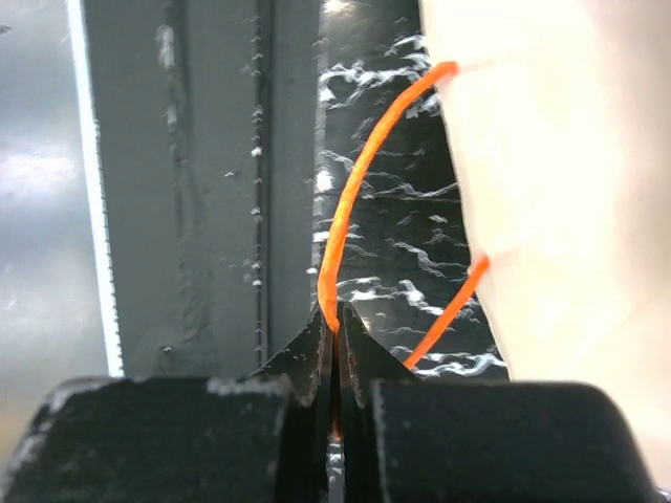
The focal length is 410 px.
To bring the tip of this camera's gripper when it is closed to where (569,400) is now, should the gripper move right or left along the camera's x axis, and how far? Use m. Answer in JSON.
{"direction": "right", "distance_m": 0.020}

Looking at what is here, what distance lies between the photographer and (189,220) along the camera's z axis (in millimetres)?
310

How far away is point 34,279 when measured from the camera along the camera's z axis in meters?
0.33

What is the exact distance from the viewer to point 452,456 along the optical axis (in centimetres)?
3.0

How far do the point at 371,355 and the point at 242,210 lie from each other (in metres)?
0.24

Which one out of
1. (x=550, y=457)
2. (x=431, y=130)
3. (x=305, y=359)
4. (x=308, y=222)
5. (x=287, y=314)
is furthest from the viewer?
(x=287, y=314)

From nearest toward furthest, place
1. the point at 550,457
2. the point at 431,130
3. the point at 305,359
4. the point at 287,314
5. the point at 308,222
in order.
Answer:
the point at 550,457 → the point at 305,359 → the point at 431,130 → the point at 308,222 → the point at 287,314

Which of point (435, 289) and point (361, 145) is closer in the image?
point (361, 145)

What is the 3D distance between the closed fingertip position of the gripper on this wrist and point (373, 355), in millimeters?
58

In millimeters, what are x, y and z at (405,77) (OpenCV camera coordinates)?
(45, -123, 280)

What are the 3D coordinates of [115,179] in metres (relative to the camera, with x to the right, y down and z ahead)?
(-0.166, -0.057, 0.302)

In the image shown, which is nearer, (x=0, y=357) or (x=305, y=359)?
(x=305, y=359)

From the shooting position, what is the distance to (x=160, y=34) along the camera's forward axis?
27.5cm

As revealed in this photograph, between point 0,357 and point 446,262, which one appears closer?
point 446,262

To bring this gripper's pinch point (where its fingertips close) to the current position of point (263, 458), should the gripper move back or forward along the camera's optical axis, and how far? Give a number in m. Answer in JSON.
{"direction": "back", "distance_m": 0.114}

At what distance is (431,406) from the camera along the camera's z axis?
0.107ft

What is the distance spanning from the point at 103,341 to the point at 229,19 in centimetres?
27.0

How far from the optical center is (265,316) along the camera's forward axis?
33.2 cm

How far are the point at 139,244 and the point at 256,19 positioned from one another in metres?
0.18

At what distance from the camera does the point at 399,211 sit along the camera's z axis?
305 millimetres

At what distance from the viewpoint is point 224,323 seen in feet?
1.09

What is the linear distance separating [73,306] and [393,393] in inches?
14.74

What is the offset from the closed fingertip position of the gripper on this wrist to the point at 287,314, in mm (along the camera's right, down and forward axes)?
(-40, 28, 184)

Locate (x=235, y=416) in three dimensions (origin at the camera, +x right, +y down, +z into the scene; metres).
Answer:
(-0.008, 0.013, 0.032)

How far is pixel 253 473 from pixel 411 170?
0.28 m

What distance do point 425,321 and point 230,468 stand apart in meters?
0.31

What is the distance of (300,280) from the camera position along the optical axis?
324 millimetres
